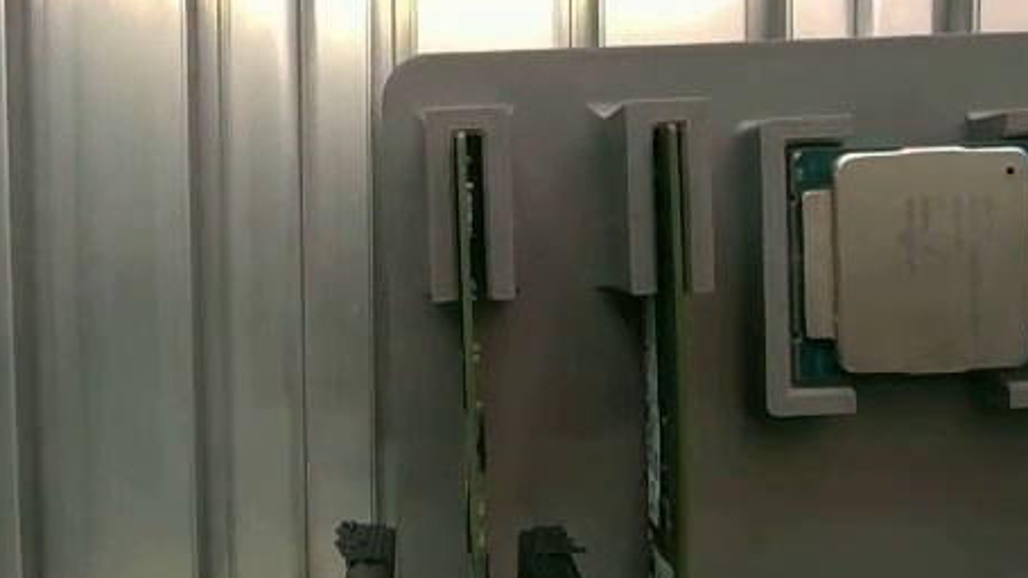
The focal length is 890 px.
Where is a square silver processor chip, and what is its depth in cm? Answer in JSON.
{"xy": [931, 220], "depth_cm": 16.9}
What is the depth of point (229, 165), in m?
0.19
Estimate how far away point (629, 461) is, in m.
0.18
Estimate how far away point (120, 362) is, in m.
0.19
